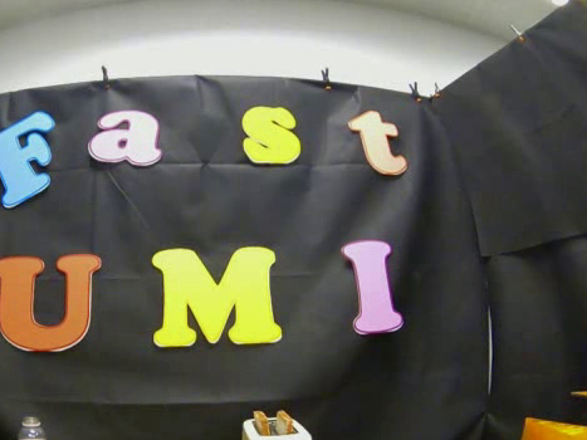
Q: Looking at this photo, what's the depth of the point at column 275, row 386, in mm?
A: 953 millimetres
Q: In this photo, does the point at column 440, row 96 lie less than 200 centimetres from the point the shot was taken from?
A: Yes
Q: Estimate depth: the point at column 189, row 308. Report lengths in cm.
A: 97.9 centimetres
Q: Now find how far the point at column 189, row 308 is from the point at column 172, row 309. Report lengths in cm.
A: 4.3 centimetres
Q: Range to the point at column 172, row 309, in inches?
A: 38.0 inches
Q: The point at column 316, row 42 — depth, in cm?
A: 181.0 centimetres
